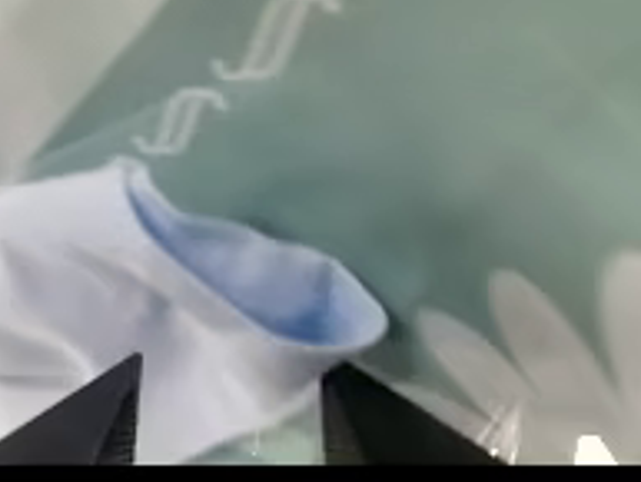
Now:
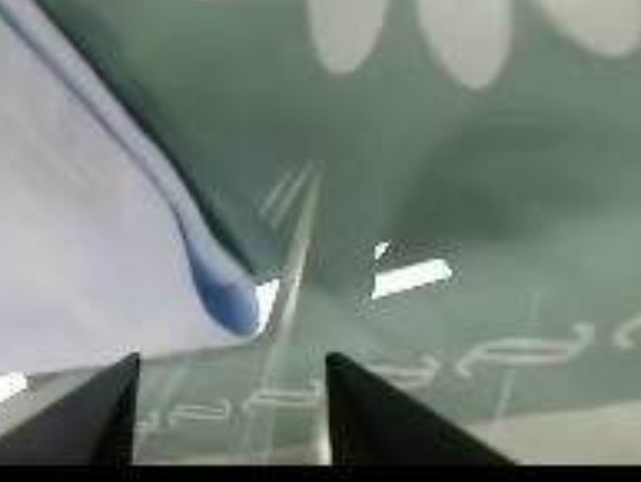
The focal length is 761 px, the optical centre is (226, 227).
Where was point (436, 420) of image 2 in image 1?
on the gripper
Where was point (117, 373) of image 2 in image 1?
on the gripper
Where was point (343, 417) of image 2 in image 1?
on the gripper
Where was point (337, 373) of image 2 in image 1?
on the gripper
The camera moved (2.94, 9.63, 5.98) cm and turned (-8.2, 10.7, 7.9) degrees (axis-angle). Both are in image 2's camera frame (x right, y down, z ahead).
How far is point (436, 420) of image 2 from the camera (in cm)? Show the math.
In image 1: it moves with the camera, so can't triangulate
Depth by eye: about 15.1 cm
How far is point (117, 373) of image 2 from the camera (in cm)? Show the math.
In image 1: it moves with the camera, so can't triangulate
Depth by eye: about 17.7 cm
